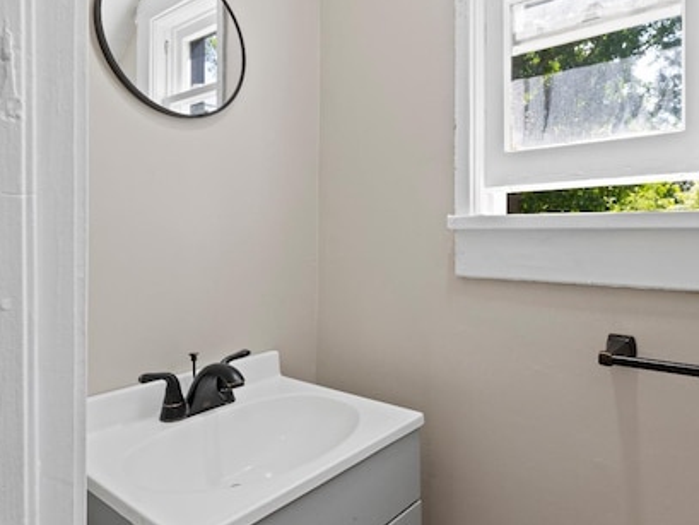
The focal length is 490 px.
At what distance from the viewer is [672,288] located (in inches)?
32.7

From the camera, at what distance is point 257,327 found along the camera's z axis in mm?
1310

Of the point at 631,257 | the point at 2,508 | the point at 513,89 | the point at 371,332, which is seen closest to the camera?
the point at 2,508

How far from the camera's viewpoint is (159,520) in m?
0.70

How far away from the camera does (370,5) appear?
4.18ft

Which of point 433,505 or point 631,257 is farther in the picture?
point 433,505

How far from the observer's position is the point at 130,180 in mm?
1068

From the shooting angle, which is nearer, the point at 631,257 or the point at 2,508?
the point at 2,508

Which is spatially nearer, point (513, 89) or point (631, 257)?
point (631, 257)

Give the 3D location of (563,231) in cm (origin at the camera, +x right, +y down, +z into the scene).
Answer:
(44, -6, 95)

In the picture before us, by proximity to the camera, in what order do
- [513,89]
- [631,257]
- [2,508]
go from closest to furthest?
[2,508] < [631,257] < [513,89]

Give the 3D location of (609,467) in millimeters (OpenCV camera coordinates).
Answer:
(510, 398, 935)

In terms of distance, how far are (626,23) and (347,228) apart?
32.2 inches

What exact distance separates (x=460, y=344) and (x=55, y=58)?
39.3 inches

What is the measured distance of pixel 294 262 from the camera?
1405 millimetres

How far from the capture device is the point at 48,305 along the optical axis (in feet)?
1.00

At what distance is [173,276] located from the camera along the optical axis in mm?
1142

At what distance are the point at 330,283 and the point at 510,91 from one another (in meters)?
0.71

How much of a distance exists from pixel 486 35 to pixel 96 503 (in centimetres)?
120

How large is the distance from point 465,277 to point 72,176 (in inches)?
36.1

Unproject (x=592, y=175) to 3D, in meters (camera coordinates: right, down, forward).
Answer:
(0.51, -0.18, 0.96)

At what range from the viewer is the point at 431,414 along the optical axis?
47.3 inches

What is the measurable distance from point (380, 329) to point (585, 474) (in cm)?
57
